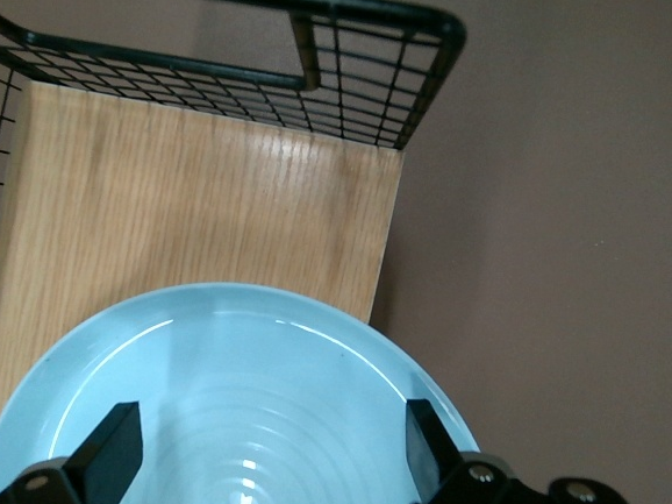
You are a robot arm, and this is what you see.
1. How far away is the plate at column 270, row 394 from the hand's fingertips? Measure in cm. Format: JSON
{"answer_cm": 0.7}
